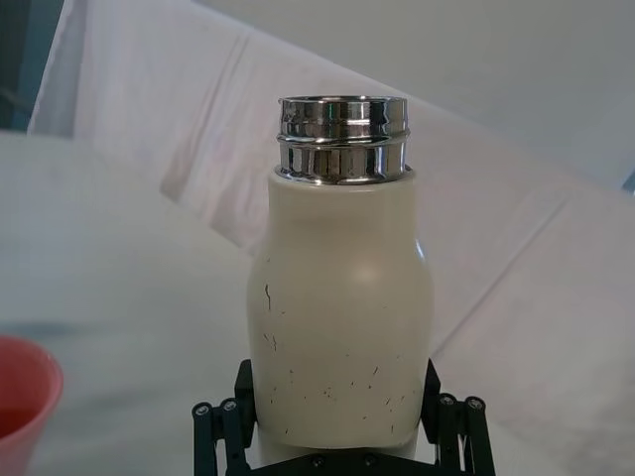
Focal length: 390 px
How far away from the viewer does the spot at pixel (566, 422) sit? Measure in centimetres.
49.6cm
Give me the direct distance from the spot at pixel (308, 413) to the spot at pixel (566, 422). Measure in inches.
20.2in
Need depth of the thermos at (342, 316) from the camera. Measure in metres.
0.117m
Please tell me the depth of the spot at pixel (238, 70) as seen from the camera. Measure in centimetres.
65.1cm
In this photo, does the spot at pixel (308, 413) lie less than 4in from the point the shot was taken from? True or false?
False
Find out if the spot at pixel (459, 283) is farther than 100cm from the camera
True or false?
False
